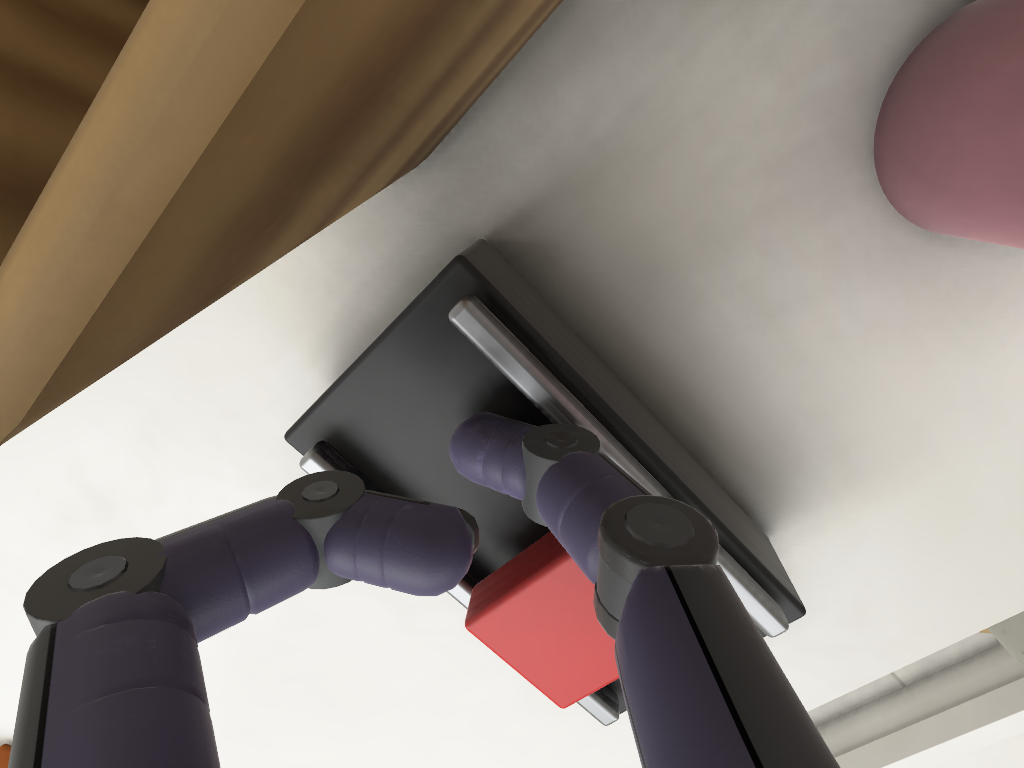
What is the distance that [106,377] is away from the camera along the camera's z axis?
0.188m

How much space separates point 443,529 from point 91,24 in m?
0.107

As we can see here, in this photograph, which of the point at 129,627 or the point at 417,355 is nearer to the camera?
the point at 129,627

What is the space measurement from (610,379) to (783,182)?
0.229ft

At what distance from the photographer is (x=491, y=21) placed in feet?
0.237

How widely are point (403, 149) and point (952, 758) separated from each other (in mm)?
1763

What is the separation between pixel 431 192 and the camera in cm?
15.3

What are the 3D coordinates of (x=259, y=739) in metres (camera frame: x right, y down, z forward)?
(-0.121, 0.170, 0.255)

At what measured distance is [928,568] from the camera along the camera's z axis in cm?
18.1

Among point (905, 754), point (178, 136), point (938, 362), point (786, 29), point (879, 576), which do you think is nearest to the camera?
point (178, 136)

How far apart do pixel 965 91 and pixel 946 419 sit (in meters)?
0.099

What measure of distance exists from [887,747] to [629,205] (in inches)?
66.43

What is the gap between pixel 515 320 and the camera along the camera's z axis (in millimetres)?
128

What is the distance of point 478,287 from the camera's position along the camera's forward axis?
0.414 feet

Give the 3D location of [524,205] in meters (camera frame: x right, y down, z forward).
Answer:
(0.004, -0.051, 0.151)

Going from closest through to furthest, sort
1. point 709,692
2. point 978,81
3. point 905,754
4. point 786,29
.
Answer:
point 709,692
point 978,81
point 786,29
point 905,754

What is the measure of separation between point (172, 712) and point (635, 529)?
0.216 feet

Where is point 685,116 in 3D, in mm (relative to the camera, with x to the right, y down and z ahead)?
(45, -70, 139)

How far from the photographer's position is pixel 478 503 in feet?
0.489

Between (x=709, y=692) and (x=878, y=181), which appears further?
(x=878, y=181)

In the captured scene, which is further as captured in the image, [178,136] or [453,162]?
[453,162]

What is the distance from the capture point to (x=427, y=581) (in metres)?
0.090

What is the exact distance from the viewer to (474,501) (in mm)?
149
